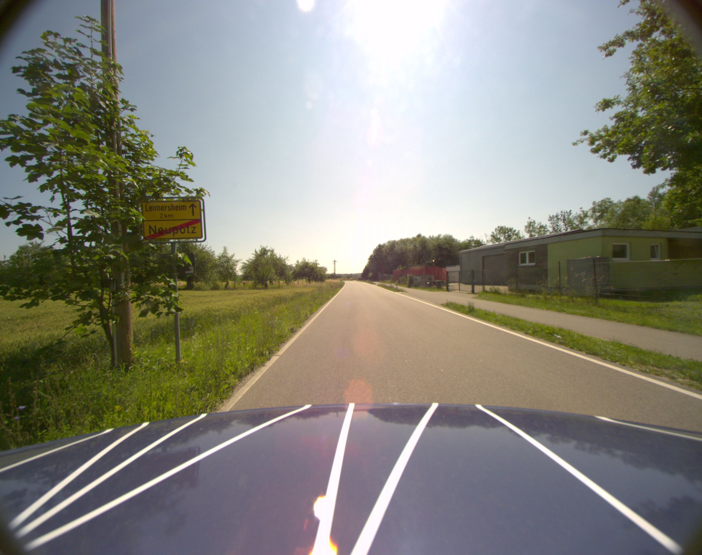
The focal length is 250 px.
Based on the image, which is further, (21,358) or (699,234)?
(699,234)

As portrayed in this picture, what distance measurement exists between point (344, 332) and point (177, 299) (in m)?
14.4

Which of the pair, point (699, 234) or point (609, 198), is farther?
point (609, 198)

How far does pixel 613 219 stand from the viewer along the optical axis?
126ft

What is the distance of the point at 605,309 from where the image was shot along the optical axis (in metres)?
9.38

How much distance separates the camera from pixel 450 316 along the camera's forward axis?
9.96m

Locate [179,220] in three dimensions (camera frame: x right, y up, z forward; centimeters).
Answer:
(-257, 88, 368)

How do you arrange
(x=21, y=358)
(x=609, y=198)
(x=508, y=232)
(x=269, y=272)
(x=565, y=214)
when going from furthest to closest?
(x=508, y=232), (x=565, y=214), (x=609, y=198), (x=269, y=272), (x=21, y=358)

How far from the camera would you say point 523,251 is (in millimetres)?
19315

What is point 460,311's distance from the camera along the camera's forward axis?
1067 cm

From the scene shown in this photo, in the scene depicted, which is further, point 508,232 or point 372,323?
point 508,232

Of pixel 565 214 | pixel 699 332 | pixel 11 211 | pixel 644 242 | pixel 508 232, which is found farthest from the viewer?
pixel 508 232

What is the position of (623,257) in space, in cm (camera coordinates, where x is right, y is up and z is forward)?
(1706, 141, 1551)

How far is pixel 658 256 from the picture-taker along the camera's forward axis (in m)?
15.4

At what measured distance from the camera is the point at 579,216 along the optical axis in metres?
57.2

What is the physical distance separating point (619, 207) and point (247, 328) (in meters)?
55.2

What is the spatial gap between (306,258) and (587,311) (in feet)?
138

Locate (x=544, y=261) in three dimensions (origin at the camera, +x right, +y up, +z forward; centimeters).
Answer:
(1372, 135, 1761)

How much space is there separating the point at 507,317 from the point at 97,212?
11307 mm

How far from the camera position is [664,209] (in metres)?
8.40

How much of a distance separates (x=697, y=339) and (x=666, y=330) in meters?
1.08

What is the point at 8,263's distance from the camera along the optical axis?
118 feet

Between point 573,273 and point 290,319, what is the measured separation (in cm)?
1635
